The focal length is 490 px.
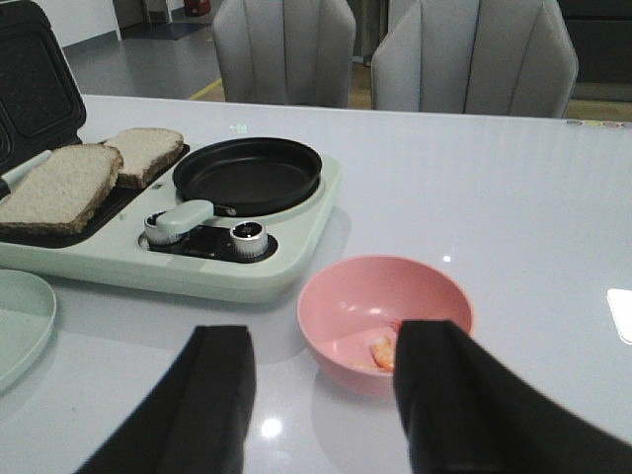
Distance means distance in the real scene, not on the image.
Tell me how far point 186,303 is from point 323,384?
0.16 m

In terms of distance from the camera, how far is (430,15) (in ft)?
4.07

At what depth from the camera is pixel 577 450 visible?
65 mm

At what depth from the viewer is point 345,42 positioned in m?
1.63

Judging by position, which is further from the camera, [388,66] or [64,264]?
[388,66]

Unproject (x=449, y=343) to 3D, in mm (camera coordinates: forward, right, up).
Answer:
(101, 28, -24)

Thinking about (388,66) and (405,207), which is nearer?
(405,207)

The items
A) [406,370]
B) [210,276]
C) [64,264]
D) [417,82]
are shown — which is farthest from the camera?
[417,82]

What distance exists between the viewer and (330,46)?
1676 mm

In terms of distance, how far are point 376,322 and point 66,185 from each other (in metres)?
0.35

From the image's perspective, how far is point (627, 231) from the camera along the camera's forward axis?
54.9 cm

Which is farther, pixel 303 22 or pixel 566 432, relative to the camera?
pixel 303 22

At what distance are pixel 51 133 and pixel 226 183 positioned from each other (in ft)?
0.81

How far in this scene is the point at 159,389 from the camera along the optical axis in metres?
0.09

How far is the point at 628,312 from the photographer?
1.447 feet

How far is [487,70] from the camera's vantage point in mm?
1240

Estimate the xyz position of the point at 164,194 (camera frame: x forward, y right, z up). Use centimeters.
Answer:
(53.2, -16.3, 3.4)

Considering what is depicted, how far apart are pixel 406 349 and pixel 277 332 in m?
0.34

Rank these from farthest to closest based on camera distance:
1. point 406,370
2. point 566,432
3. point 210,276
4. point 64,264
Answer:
point 64,264
point 210,276
point 406,370
point 566,432

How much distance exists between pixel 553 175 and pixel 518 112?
60.9 cm

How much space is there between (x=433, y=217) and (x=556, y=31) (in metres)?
0.79

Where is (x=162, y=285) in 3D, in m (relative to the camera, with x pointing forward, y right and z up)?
(0.442, -0.137, -0.055)

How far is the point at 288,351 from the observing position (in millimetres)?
413
